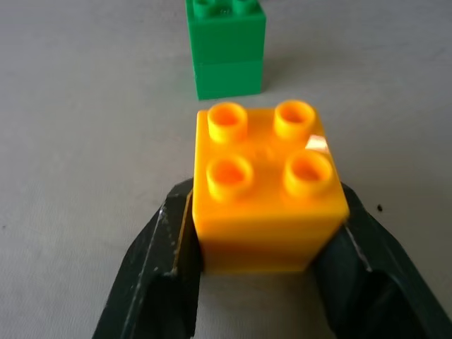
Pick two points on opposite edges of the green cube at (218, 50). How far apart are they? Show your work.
True size: about 3.1 cm
Opposite edges: (191, 50), (263, 50)
Apparent size = 263 - 191 = 72 px
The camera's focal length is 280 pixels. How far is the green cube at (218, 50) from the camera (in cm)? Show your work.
Distance from the camera = focal length * true size / apparent size = 280 * 3.1 / 72 = 12.1 cm
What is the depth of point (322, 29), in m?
0.17
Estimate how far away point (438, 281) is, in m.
0.07
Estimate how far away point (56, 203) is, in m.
0.10
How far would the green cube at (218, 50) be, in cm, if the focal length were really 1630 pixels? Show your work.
Distance from the camera = focal length * true size / apparent size = 1630 * 3.1 / 72 = 70.2 cm
